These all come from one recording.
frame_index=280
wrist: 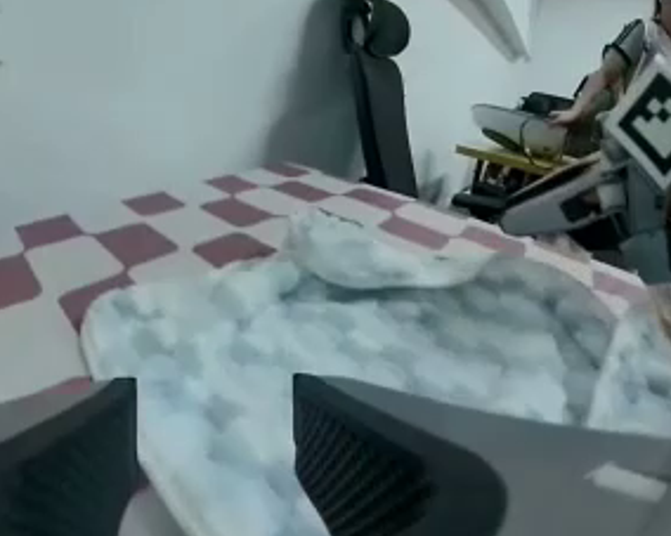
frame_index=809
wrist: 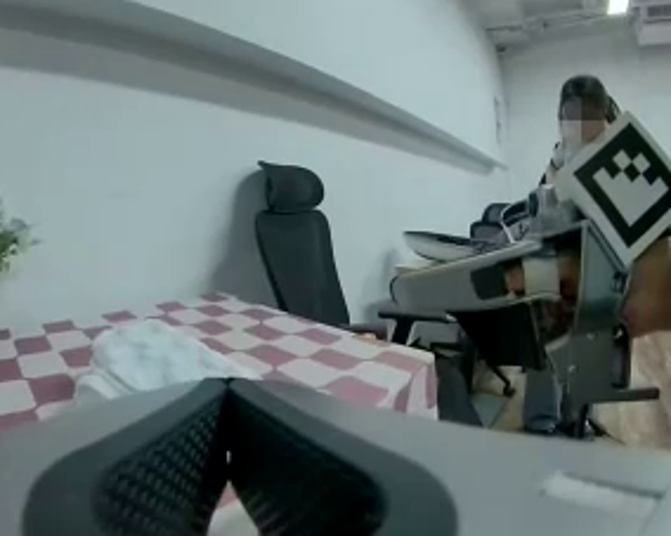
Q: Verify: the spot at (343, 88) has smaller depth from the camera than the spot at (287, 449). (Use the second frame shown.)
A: no
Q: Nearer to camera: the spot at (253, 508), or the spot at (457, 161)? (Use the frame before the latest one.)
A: the spot at (253, 508)
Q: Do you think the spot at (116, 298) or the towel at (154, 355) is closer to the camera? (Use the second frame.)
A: the towel at (154, 355)
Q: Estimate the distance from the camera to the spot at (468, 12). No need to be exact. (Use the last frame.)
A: approximately 3159 mm
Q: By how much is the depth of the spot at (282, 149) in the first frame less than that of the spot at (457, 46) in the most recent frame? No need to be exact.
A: 1931 mm
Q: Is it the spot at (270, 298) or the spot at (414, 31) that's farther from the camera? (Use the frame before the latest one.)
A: the spot at (414, 31)
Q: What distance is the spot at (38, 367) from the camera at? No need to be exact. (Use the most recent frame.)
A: approximately 434 mm
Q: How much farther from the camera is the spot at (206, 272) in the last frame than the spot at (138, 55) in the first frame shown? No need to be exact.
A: 637 mm
